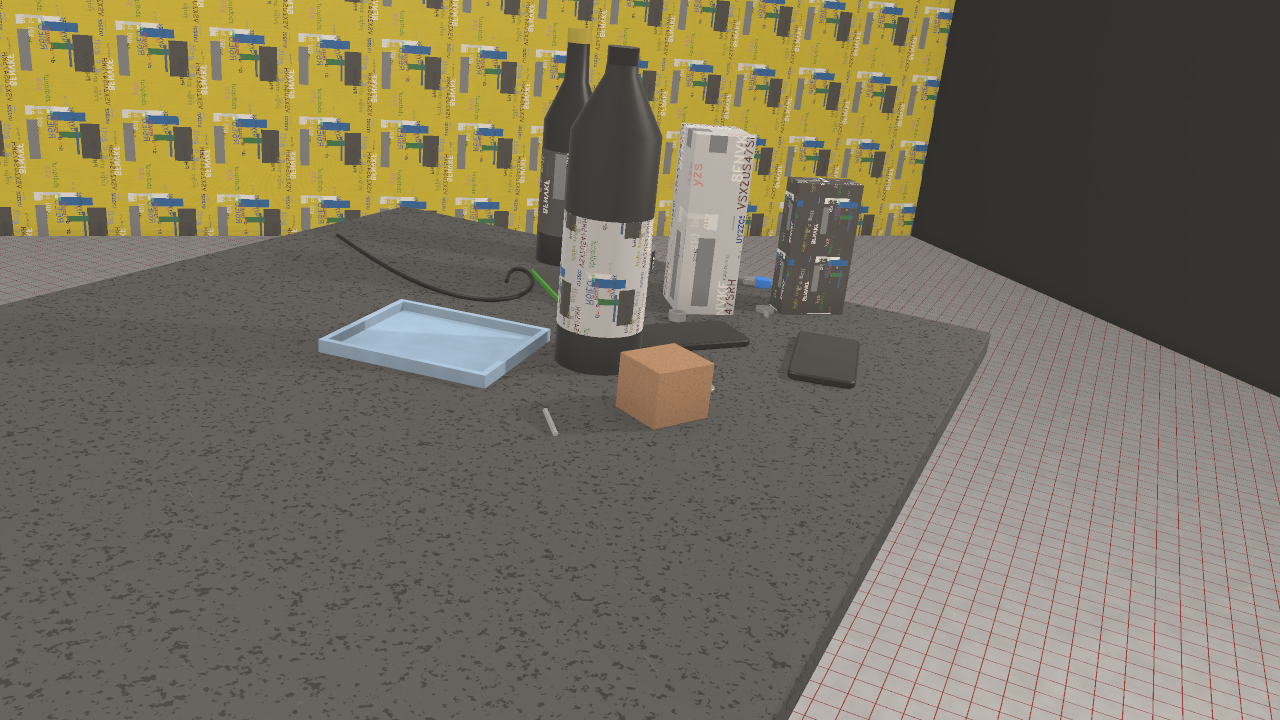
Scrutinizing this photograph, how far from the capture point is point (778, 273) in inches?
51.42

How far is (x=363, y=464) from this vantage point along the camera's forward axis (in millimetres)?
826

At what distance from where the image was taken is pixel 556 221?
4.553 feet

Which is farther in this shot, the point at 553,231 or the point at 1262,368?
the point at 1262,368

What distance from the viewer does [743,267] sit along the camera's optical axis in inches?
180.55

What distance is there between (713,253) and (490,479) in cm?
51.5

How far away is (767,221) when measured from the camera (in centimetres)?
516.7

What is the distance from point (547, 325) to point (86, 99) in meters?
3.483

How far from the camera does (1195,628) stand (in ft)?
7.236

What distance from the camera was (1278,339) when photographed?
364.1cm

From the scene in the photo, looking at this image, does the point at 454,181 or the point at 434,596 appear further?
the point at 454,181

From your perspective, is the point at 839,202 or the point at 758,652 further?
the point at 839,202

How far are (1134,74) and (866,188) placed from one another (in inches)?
56.30

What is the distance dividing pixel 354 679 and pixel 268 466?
0.272 meters

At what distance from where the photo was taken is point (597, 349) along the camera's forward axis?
3.417 ft

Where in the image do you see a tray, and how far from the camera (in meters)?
(437, 342), 1.086 meters

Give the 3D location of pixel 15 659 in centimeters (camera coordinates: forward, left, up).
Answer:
(57.5, 33.8, -16.2)

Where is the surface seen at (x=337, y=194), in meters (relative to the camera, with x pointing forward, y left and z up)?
(4.374, 1.245, 0.681)
